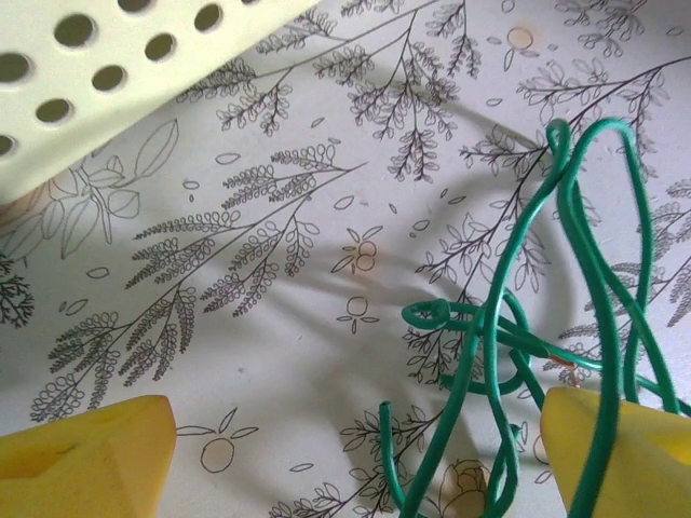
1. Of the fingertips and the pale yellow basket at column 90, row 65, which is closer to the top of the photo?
The pale yellow basket at column 90, row 65
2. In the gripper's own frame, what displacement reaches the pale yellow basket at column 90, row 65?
Left 6.0 cm; up 7.0 cm; forward 3.4 cm
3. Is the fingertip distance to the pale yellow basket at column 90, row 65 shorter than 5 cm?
No
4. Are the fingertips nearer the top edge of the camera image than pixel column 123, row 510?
Yes
